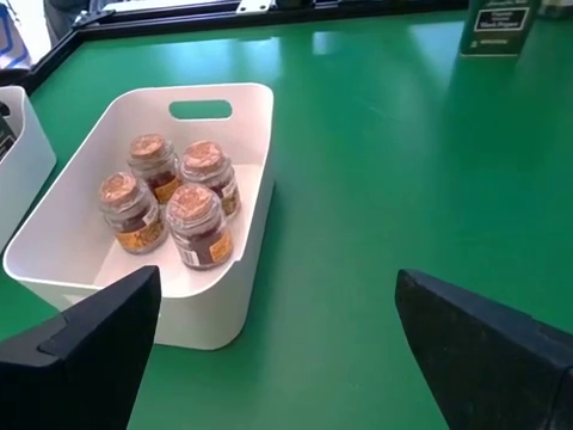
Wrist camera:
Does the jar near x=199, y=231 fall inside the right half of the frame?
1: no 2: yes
1: no

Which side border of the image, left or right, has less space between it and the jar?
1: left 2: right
1: left

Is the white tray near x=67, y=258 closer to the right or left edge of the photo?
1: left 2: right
1: left

